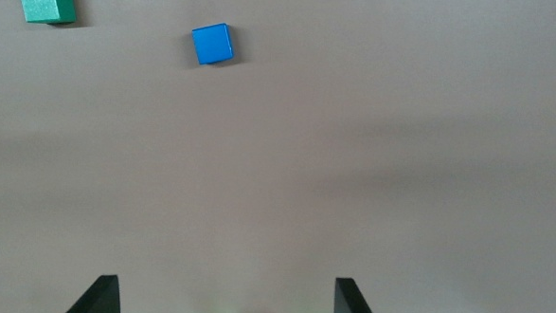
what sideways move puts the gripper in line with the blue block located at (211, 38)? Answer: Left 0.05 meters.
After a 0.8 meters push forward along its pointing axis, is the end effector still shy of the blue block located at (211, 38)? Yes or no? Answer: No.
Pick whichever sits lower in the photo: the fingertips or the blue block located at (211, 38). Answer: The fingertips.
